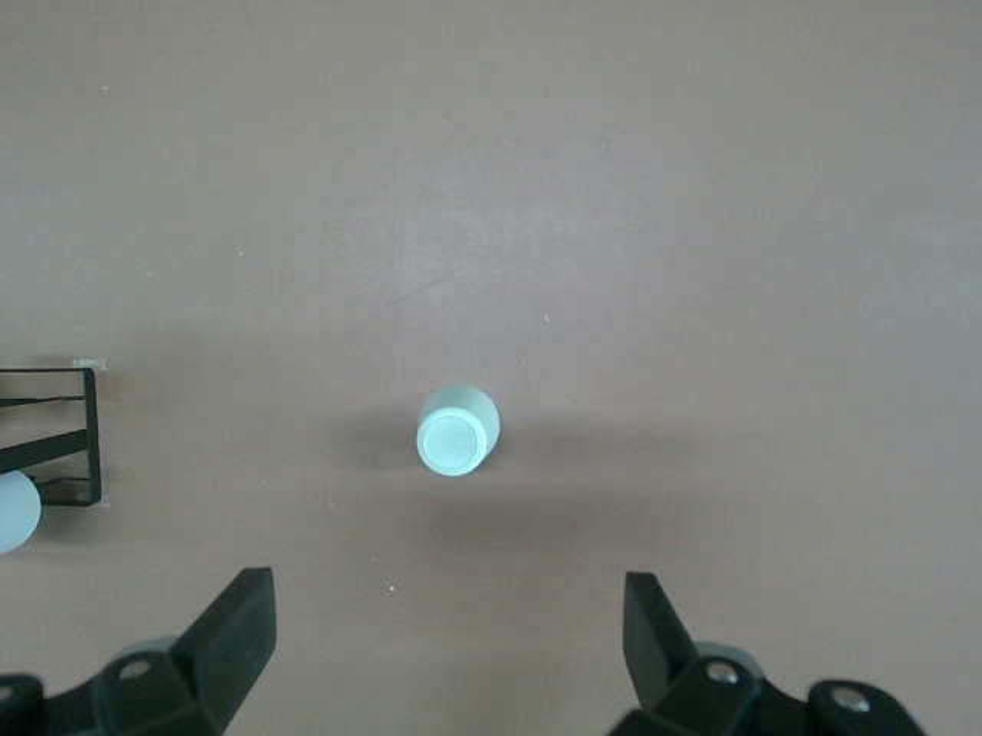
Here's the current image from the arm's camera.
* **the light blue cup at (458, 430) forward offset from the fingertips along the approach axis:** 31cm
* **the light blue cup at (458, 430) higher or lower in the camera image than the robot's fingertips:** higher
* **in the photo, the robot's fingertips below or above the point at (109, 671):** above
